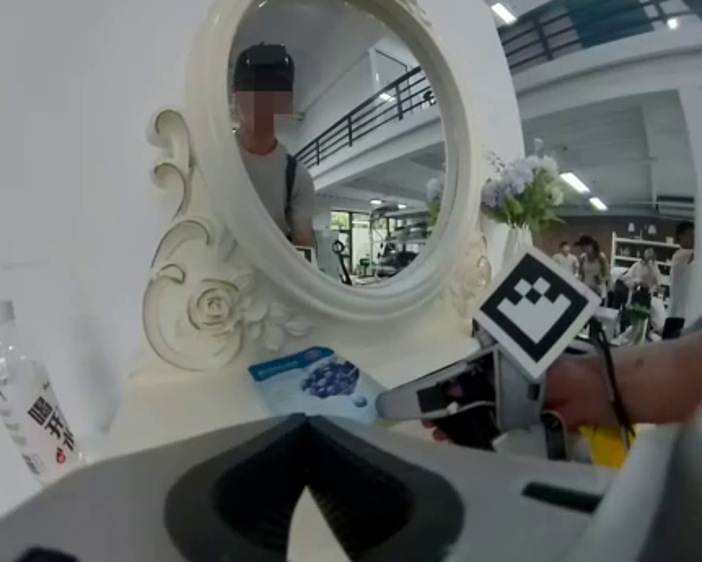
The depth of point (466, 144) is 47 centimeters.
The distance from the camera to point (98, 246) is 17 centimeters.
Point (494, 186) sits 47 centimeters from the camera.
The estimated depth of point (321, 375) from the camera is 28 centimeters.
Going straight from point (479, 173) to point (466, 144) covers 7 centimeters.
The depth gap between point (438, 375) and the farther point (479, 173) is 31 centimeters.
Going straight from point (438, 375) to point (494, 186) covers 45 centimeters.
